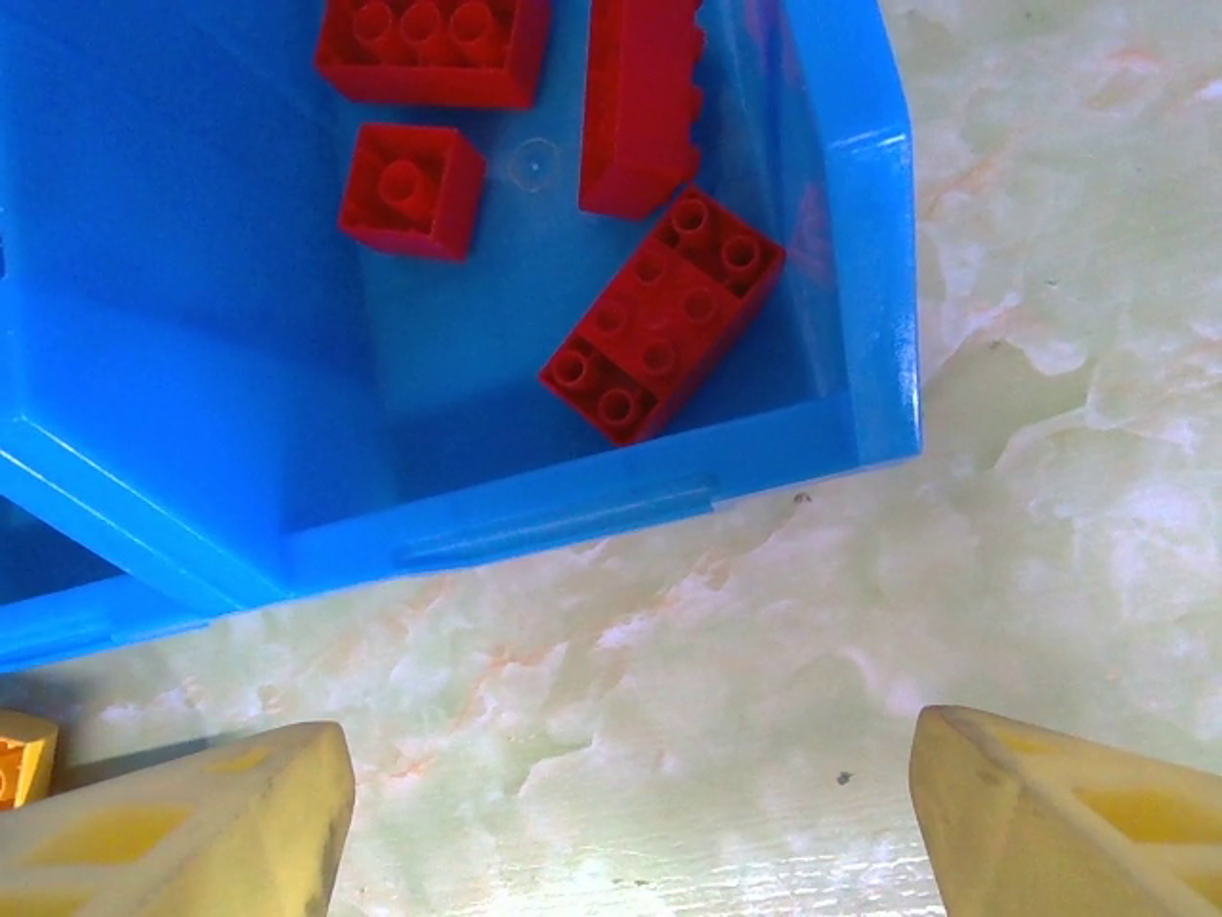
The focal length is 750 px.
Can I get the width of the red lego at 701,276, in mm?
33 mm
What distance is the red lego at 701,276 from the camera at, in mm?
187 mm
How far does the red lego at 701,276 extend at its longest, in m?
0.063 m
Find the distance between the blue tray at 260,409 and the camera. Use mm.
175 mm
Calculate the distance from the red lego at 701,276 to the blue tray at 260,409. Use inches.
4.4 in
